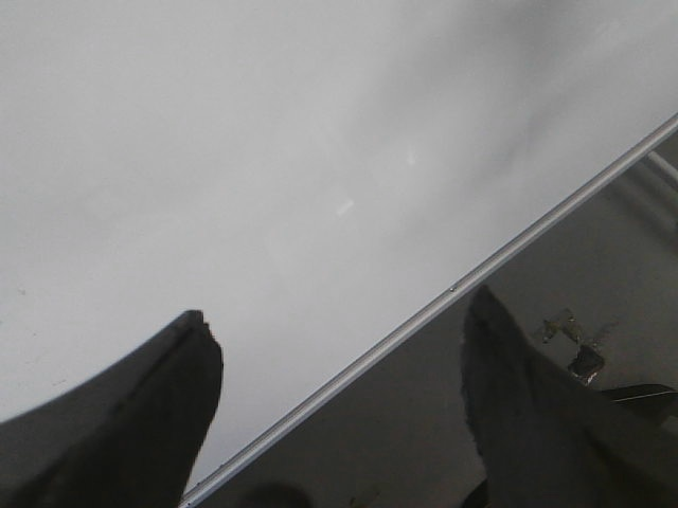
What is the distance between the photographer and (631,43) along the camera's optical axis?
42.4 centimetres

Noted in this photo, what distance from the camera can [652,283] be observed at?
1.14 meters

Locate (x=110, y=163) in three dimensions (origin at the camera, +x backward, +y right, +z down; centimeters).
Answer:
(-29.3, -12.8, -3.8)

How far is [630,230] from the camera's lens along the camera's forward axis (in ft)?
3.87

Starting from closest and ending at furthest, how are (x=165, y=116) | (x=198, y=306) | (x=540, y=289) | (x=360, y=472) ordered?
1. (x=165, y=116)
2. (x=198, y=306)
3. (x=360, y=472)
4. (x=540, y=289)

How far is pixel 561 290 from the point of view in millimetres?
1149

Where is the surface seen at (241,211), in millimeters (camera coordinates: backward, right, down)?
(-340, -65, -13)

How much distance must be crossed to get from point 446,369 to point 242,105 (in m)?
0.94

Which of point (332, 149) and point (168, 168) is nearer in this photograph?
point (168, 168)

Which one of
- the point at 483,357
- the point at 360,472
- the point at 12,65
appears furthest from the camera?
the point at 360,472

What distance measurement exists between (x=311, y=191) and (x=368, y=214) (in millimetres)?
52

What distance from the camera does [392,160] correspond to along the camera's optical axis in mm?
375

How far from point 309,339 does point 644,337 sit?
96.1cm

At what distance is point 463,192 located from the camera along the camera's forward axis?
41.7 cm

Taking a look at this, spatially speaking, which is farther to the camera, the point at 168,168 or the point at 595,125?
the point at 595,125

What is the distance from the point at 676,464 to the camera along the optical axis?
6.7 centimetres

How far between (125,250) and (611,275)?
110.9cm

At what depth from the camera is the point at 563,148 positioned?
444 mm

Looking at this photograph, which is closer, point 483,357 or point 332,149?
point 483,357

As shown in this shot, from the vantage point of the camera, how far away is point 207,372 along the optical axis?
0.11m

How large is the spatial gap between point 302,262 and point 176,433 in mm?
283

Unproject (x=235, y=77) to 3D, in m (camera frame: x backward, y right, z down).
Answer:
(-0.303, -0.061, -0.089)

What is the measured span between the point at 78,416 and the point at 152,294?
0.28 m
